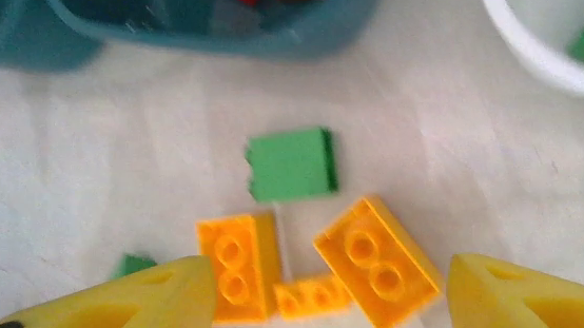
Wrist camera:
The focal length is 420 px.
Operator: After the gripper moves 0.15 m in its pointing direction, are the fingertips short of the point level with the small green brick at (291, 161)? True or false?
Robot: False
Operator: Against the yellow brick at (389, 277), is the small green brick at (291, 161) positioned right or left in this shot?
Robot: Left
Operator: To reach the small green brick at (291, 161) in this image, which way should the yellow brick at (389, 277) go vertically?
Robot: Up
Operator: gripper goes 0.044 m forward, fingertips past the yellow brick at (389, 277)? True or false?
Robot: False
